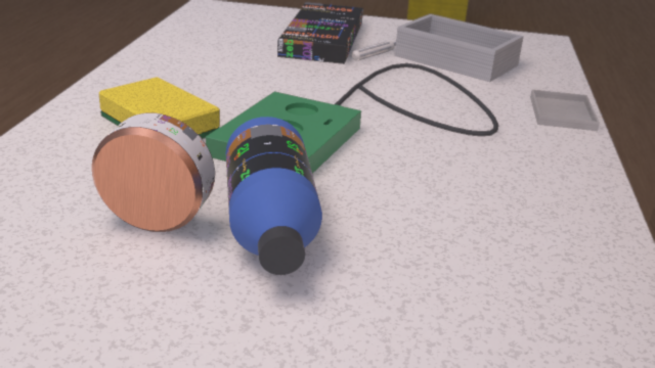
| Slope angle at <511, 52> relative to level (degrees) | 90 |
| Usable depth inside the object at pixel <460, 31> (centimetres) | 3.3 |
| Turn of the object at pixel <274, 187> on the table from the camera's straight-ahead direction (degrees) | 10 |
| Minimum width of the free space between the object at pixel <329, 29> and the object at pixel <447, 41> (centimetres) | 5.8 |
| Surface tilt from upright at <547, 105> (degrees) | 90 |
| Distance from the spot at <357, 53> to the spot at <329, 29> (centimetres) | 6.6 |
